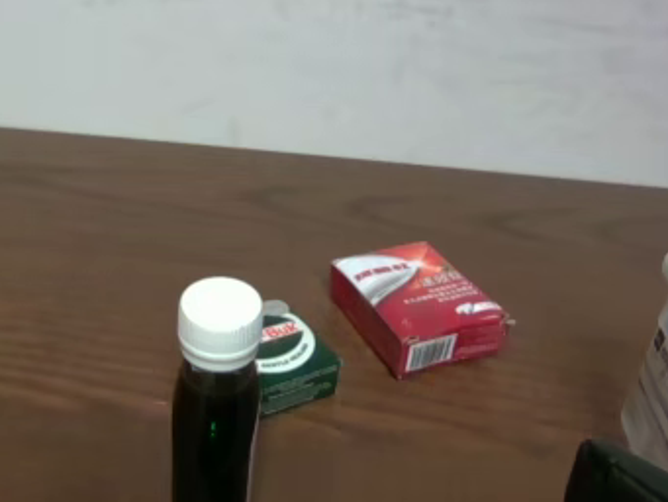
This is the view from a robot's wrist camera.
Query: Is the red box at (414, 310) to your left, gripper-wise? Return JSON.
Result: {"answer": false}
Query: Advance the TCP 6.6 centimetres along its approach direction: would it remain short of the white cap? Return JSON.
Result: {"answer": true}
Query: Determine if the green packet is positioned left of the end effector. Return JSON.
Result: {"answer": false}
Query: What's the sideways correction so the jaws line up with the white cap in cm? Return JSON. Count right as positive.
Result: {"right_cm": -0.9}
